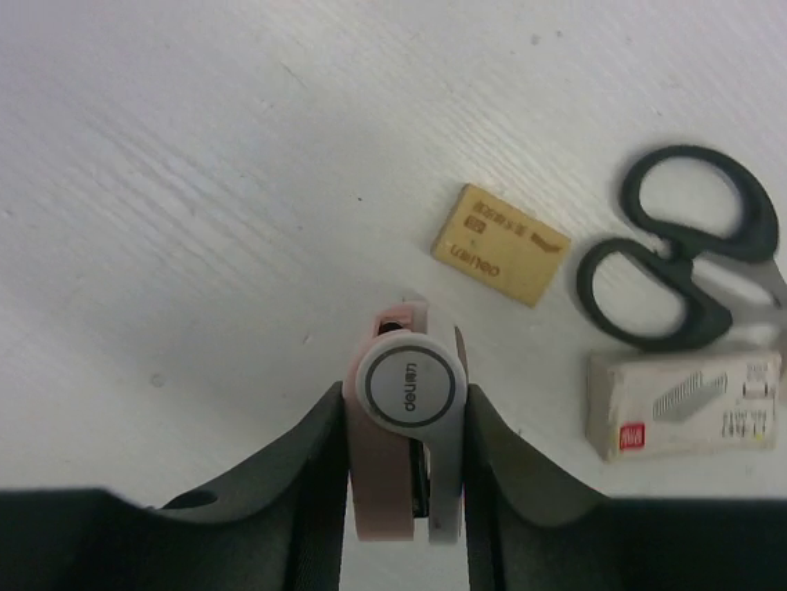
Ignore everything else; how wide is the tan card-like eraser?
2.2cm

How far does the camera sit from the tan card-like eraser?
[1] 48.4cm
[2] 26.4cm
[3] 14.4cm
3

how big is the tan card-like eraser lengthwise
3.4cm

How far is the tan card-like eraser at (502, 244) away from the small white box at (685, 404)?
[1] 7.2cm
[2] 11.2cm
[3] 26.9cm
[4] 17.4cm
1

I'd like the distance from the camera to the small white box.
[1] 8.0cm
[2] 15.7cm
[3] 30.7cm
2

